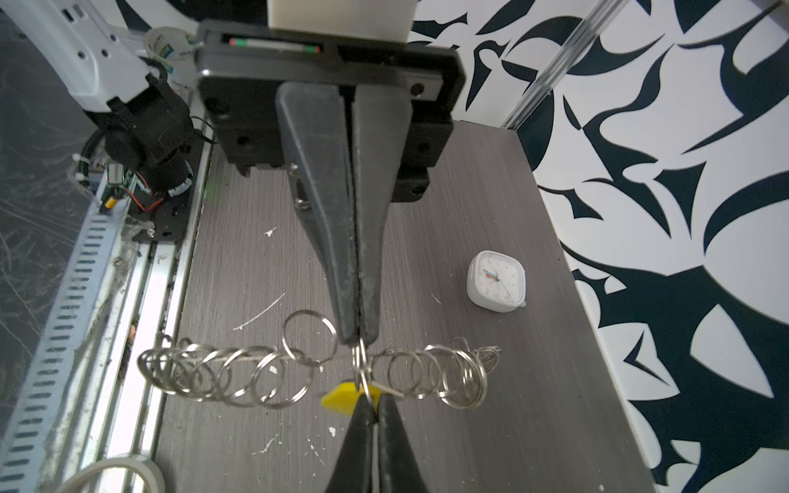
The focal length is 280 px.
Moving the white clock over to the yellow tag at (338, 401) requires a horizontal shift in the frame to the left.
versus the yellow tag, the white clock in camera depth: farther
